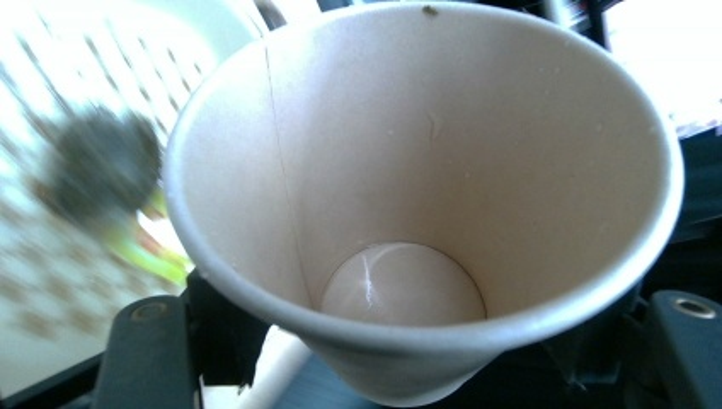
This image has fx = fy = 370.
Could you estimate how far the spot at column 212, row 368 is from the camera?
Its depth is about 74 millimetres.
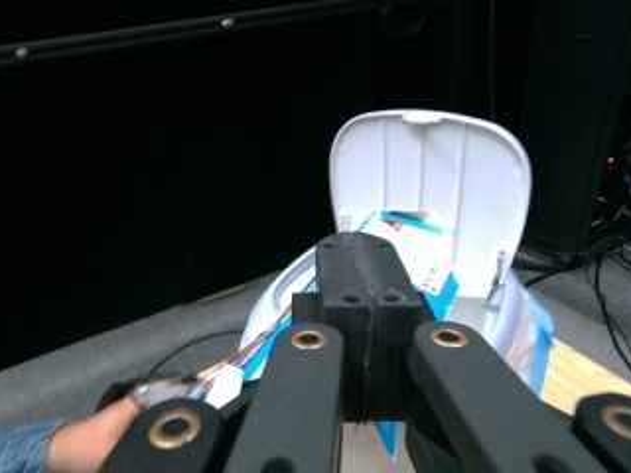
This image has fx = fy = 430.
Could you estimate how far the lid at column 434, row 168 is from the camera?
Its depth is about 336 millimetres.
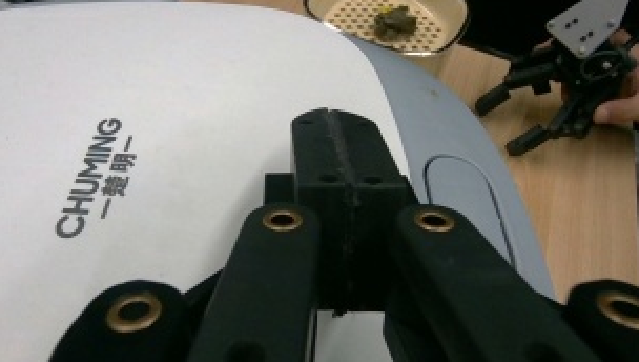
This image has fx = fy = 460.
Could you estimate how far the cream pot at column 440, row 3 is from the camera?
Its depth is about 452 millimetres.
